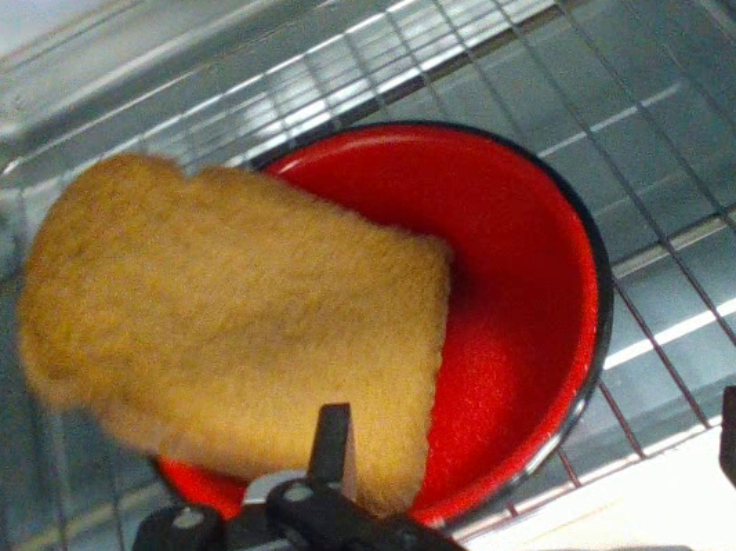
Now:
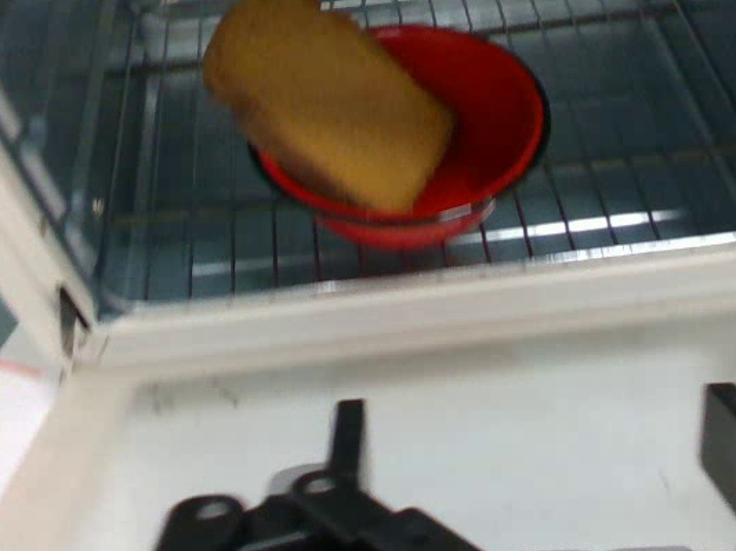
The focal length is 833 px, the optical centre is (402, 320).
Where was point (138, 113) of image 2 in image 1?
[14, 346]
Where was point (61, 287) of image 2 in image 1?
out of view
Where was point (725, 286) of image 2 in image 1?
out of view
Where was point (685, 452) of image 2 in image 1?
out of view
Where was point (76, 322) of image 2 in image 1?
out of view
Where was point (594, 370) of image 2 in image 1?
out of view
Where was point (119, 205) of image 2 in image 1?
[17, 500]
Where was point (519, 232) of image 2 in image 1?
hidden
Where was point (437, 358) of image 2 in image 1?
out of view
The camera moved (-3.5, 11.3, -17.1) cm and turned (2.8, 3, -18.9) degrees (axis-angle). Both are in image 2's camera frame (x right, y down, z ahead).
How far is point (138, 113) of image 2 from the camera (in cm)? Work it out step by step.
Same point in image 1: (14, 346)
Lens distortion: small
Corrected for the turn = (14, 346) rotated by (-2.8, -3, 18.9) degrees = (-33, 250)
Parallax in x = -33 - 138 = -171 px
Pixels from centre = -33 - 402 = -435 px
Depth = (focal length * move right - pixels from centre * move ahead) / parallax = (833 * (-3.5) - (-435) * (-17.1)) / (-171) = (-2915.5 - 7438.5) / (-171) = -10354 / (-171) = 60.5 cm
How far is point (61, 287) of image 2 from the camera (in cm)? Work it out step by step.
Same point in image 1: out of view, so can't triangulate
Depth by eye ~ 40.4 cm
